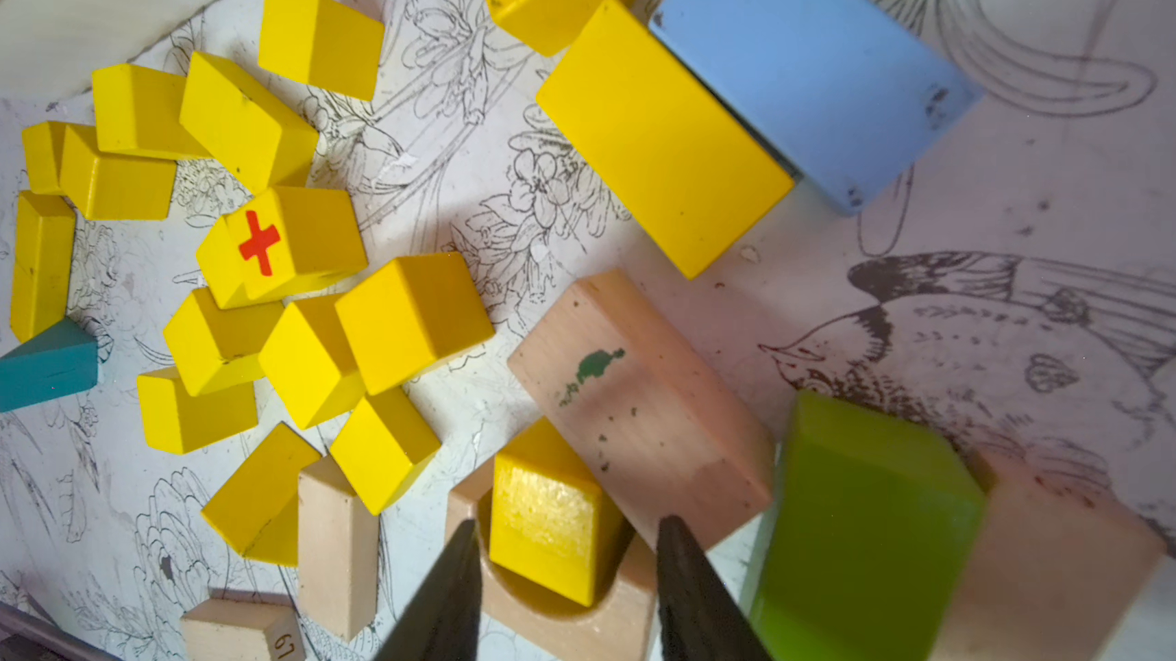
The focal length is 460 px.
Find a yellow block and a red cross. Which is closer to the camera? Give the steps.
Yellow block: at (664, 144), depth ≈ 10.8 cm
Red cross: at (262, 235), depth ≈ 15.2 cm
Compare the depths: 10.8 < 15.2
Closer: yellow block
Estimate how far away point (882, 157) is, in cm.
9.0
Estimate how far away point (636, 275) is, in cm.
13.0
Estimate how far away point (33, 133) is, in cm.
21.8
